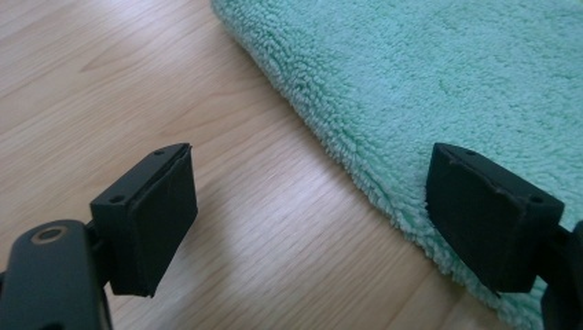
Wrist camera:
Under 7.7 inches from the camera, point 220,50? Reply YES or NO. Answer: YES
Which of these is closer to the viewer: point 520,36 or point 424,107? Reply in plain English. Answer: Measured from the camera, the closer of point 520,36 and point 424,107 is point 424,107.
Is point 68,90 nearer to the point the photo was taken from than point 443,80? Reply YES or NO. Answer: NO
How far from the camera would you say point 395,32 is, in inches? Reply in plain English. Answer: The camera is separated from point 395,32 by 4.7 inches.
